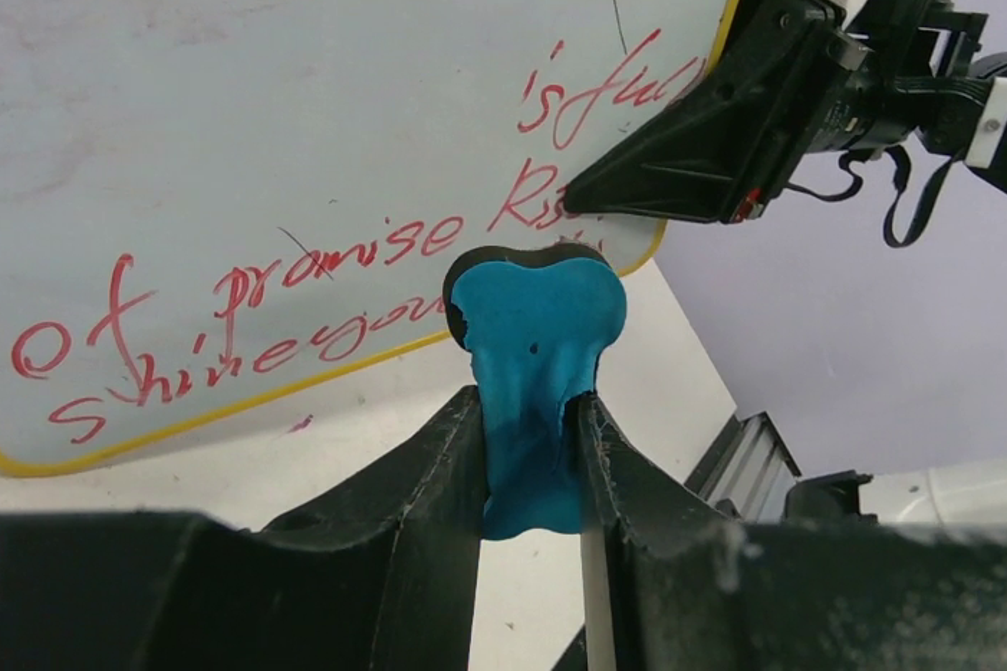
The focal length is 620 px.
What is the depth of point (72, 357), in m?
0.209
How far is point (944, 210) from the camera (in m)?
0.629
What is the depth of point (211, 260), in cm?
21.4
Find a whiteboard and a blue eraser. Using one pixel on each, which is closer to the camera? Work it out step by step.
Whiteboard: pixel (240, 150), depth ≈ 19.3 cm
Blue eraser: pixel (536, 303), depth ≈ 13.0 cm
Depths: 13.0 < 19.3
Closer: blue eraser
